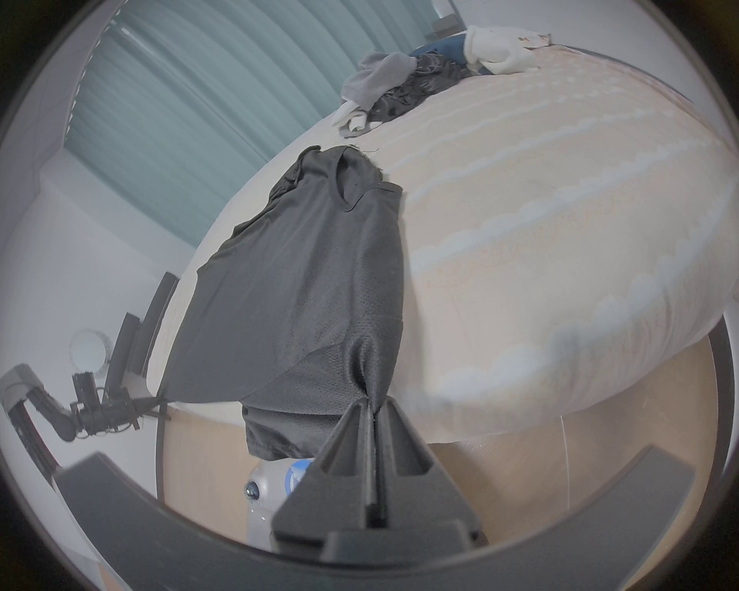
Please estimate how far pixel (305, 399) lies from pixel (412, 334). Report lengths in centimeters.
around 8.6cm
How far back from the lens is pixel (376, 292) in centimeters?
around 11.4cm
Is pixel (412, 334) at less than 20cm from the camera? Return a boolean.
true
